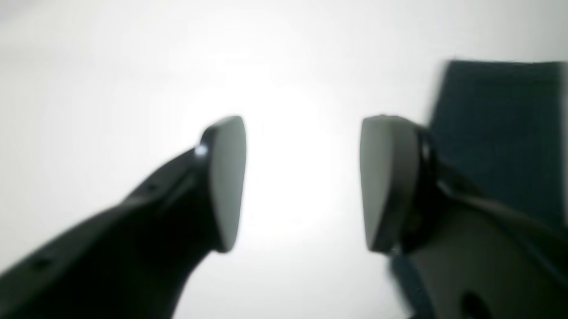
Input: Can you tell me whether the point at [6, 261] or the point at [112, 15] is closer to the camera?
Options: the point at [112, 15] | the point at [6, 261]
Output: the point at [6, 261]
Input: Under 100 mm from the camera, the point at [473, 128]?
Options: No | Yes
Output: No
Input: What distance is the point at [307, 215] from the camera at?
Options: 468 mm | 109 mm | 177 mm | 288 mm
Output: 288 mm
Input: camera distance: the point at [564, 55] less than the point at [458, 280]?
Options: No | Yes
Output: No
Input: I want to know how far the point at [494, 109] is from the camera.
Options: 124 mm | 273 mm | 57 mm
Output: 273 mm
